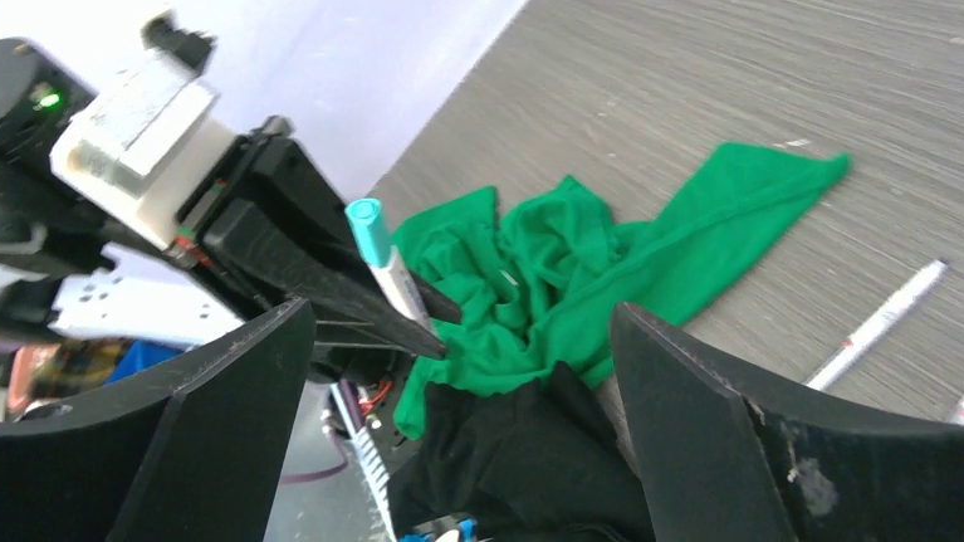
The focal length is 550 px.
Measured left/right from the fingertips, the white pen located at [906, 297] sits 11.2 inches right.
The Euclidean distance from the gripper fingertips to the teal cap is 2.6 inches.
The remaining forward travel before the fingers are even with the white pen located at [906, 297] is 4.5 inches.
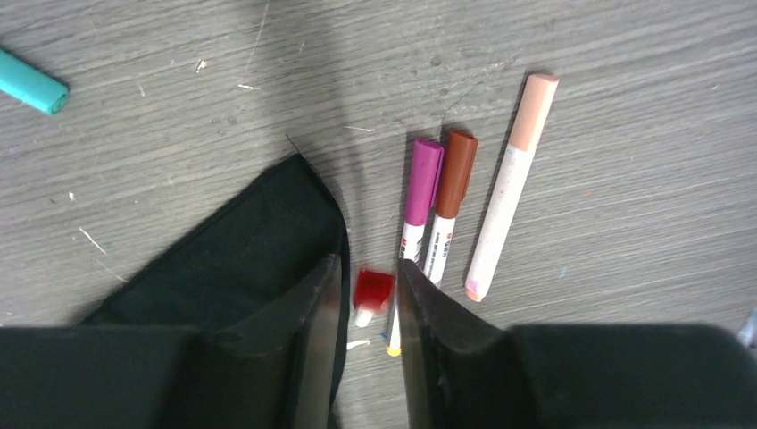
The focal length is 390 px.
Measured left/right from the fingertips, the pen located at [540, 82] sits 2.8 inches right.
The Euclidean distance from the gripper fingertips to the cap located at [463, 143] is 2.6 inches.
The remaining forward travel before the fingers are even with the pen located at [540, 82] is 2.3 inches.
